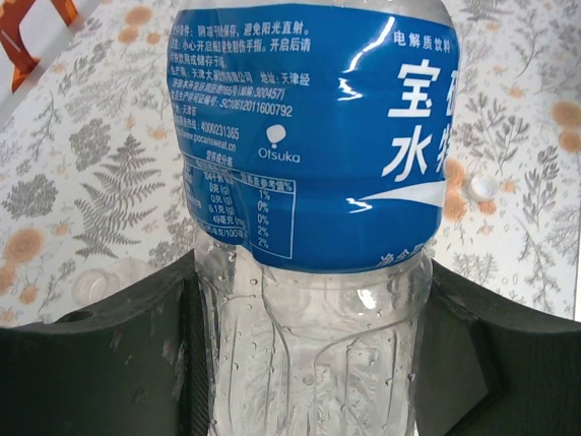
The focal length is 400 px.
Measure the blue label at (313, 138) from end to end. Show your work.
Physical size ≈ 5.6 cm
Endpoints: (176, 124), (446, 152)
Apparent size = √((446 - 176)² + (152 - 124)²) = 271 px
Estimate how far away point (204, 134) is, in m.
0.078
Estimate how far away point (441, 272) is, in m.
0.102
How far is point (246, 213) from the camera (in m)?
0.077
